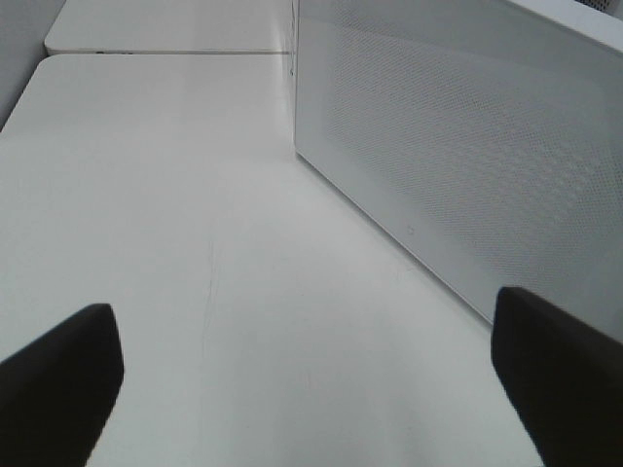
Give the depth of the point at (59, 261) relative to the camera.
44.5 centimetres.
Depth to the point at (556, 451), please.
9.7 centimetres.
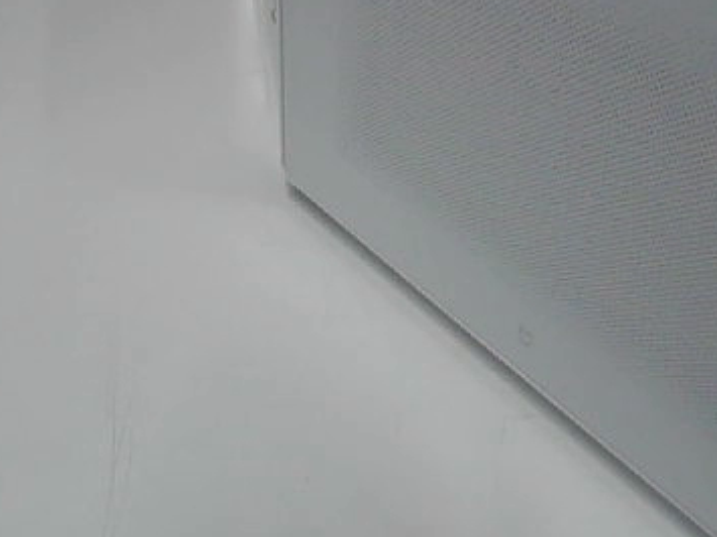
Give the depth of the point at (574, 439) relative to the camera.
44.4 centimetres.
Depth to the point at (366, 501), please.
41.9 centimetres.
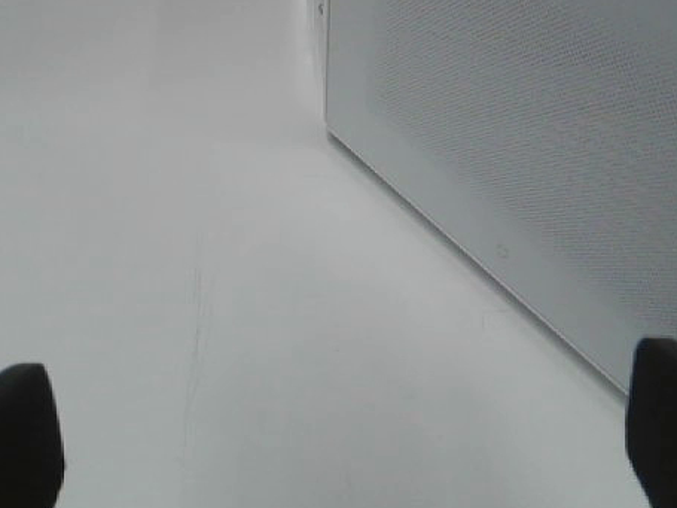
Give the depth of the point at (42, 29) relative to the camera.
63.2 centimetres.
Depth to the point at (467, 288), please.
45.6 centimetres.
